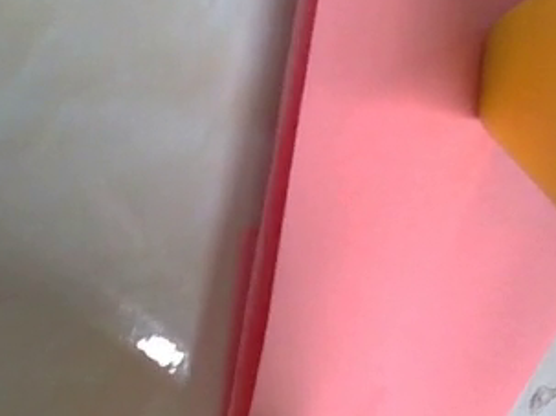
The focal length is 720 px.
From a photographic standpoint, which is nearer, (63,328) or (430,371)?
(63,328)

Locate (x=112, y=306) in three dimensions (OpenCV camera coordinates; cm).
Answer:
(-1.7, 1.0, 7.6)

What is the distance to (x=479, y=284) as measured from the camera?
118 mm

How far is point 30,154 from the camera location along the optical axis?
6.8 cm

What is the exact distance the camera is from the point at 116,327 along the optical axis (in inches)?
3.01

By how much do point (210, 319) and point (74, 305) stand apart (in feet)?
0.06

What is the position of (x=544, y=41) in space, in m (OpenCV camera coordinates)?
(0.033, -0.020, 0.089)

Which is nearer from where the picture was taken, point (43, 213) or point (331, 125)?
point (43, 213)

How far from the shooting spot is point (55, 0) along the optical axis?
0.221ft

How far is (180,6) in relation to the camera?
76mm

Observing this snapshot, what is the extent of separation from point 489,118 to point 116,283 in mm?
58

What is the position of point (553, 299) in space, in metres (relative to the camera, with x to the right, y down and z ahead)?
(0.054, 0.018, 0.138)

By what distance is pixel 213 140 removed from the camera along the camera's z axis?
0.08m

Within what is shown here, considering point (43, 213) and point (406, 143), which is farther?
point (406, 143)

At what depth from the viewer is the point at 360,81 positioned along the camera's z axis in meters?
0.09

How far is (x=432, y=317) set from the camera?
0.11 m

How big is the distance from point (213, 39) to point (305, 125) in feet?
0.05

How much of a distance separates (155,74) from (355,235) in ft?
0.12

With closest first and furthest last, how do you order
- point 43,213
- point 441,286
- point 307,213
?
point 43,213 < point 307,213 < point 441,286

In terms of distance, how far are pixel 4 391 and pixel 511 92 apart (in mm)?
72

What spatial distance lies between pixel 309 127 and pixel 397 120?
0.051 feet

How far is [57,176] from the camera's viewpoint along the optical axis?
0.229 feet

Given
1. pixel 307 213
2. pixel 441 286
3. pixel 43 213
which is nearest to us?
pixel 43 213
